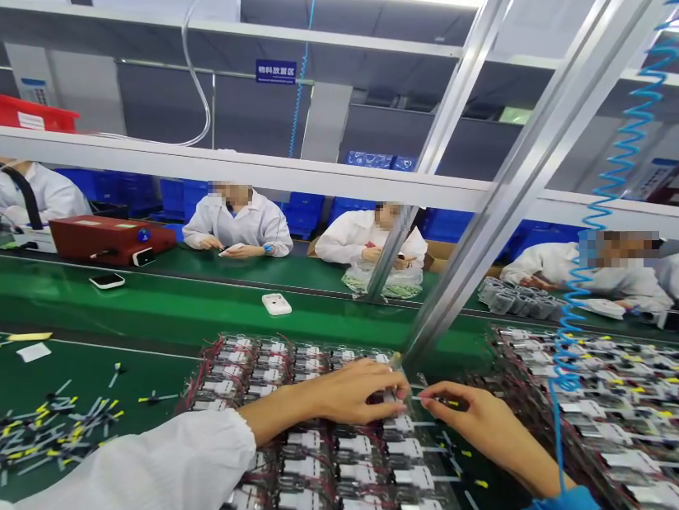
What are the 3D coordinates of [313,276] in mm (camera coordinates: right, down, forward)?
(-112, 122, 1090)

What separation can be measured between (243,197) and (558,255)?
5.046 feet

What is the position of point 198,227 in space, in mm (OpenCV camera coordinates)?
(-648, -168, 1120)

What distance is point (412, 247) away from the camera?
1.214 m

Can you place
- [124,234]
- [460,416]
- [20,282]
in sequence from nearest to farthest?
[460,416], [124,234], [20,282]

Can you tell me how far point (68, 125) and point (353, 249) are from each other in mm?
899

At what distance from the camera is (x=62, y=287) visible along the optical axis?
2.872ft

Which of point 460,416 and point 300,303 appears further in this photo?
point 300,303

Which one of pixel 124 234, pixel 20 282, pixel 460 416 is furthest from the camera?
pixel 20 282

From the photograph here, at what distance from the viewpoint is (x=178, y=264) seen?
0.926 meters

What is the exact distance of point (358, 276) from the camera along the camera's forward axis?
0.904 m

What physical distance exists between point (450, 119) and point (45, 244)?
51.83 inches

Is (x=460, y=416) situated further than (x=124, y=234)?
No

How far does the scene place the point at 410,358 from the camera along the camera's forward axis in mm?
495

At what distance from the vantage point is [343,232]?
113.8cm

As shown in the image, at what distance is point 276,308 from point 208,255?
1.828 ft

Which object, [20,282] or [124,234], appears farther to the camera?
[20,282]

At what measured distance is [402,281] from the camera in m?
0.980

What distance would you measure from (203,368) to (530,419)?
45.9cm

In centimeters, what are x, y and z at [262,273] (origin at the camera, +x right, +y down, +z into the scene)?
(-32.1, 10.4, 104.0)

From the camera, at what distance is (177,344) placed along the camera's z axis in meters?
0.634

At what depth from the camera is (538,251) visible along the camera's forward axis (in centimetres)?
145.8

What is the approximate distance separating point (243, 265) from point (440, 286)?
85.0 centimetres
